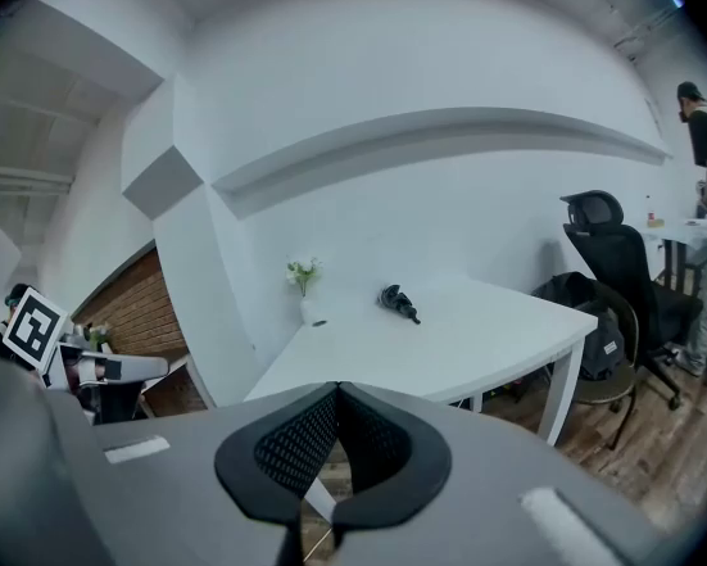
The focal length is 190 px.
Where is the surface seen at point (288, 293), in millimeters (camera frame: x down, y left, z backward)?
(47, 306, -874)

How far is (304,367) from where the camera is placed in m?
0.460

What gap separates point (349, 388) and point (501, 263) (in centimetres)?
101.9

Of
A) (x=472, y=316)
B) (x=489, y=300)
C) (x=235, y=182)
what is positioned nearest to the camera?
(x=472, y=316)

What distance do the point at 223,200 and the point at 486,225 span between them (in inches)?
47.72

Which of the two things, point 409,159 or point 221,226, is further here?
point 409,159

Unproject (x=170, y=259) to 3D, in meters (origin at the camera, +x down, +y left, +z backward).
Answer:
(-0.117, 0.858, -0.687)

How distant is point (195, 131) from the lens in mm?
573

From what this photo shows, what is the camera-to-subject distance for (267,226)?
2.748ft

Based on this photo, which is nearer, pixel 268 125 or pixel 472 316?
pixel 472 316

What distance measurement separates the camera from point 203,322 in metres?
0.715

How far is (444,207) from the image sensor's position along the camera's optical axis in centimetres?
79.5

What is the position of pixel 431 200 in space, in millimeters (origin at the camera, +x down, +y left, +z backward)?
(-360, -346, -794)

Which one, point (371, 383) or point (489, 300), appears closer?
point (371, 383)

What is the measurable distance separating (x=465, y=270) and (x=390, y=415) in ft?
2.986

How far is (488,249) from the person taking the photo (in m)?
0.808

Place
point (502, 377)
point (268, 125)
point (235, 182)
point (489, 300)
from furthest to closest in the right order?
point (235, 182)
point (268, 125)
point (489, 300)
point (502, 377)

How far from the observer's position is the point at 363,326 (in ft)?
2.101

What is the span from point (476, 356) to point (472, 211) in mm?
726

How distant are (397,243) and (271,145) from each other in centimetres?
65.5

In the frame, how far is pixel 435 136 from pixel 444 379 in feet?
3.220

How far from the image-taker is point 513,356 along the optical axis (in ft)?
0.930

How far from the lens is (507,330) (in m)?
0.363
